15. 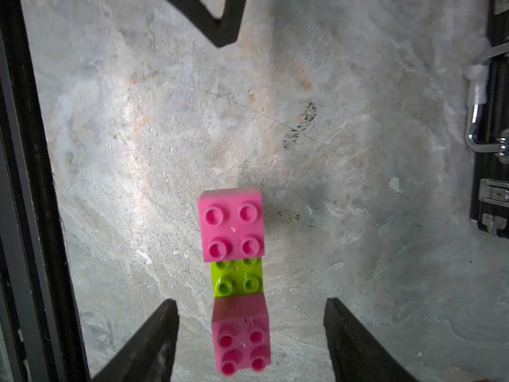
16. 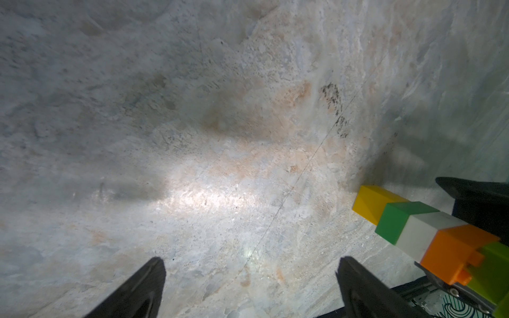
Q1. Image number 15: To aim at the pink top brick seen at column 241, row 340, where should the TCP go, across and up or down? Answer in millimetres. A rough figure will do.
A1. 4 to the left, then 33 down

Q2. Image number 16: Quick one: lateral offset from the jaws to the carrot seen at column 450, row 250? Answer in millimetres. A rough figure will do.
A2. 150 to the right

